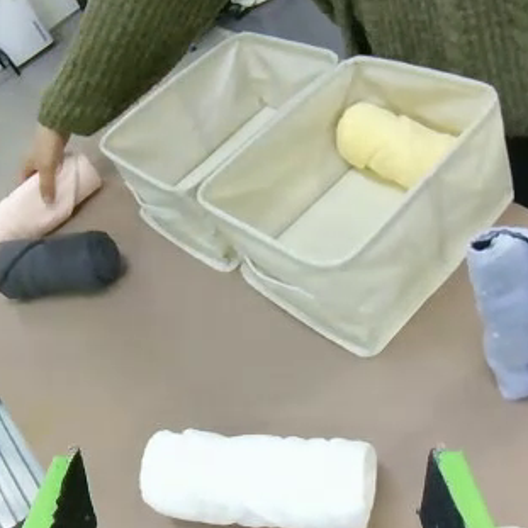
With the gripper opened to 19 cm, will the white roll at (308, 488) fit between the fingers? Answer: yes
Depth reading at the yellow roll at (384, 141) (centimeters)? Just the number. Answer: 68.2
